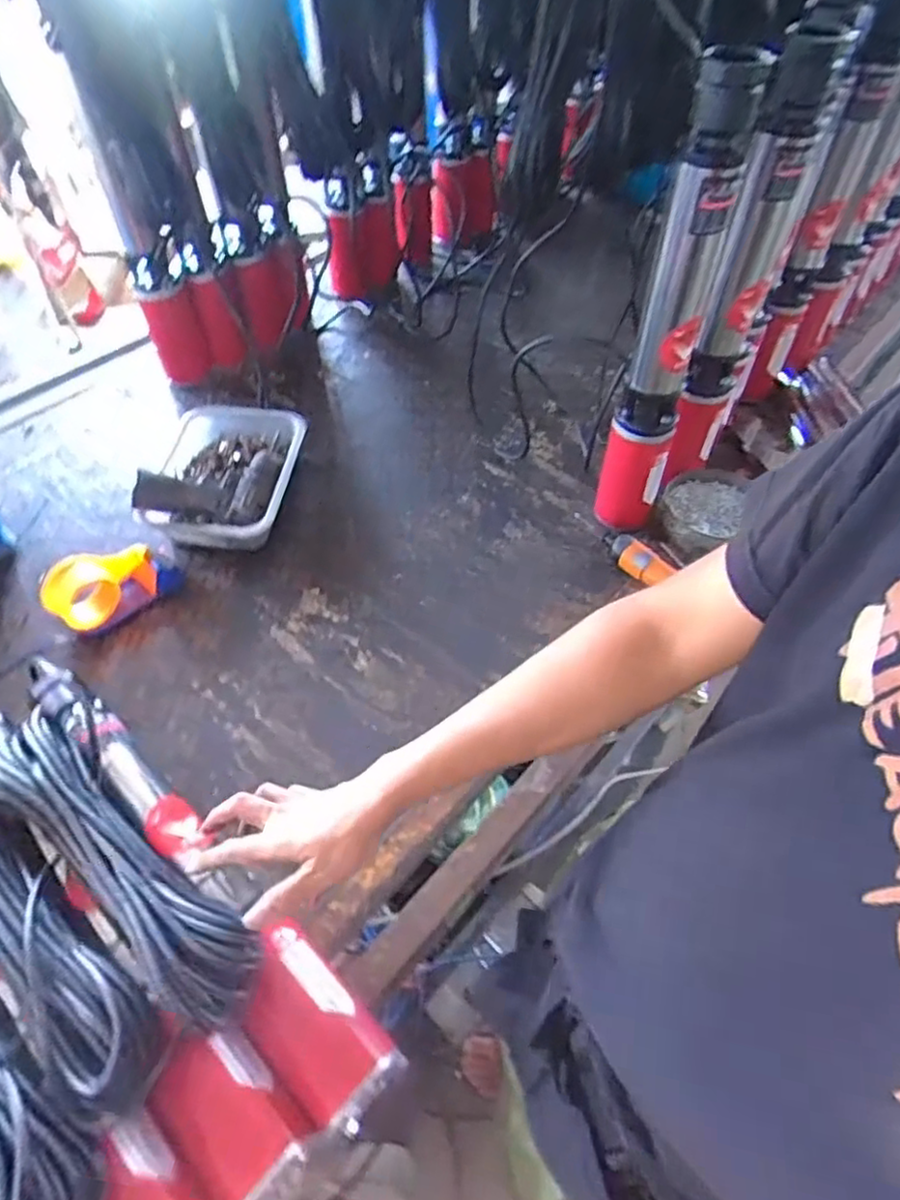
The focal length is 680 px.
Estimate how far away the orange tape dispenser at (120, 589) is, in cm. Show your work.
Endpoints: (51, 616), (160, 553)
Physical span ≈ 15.8 cm
Apparent span = √((160 − 51)² + (616 − 553)²) = 126 px
Distance from the camera = focal length × physical span / apparent span = 680 × 15.8 / 126 = 85.3 cm
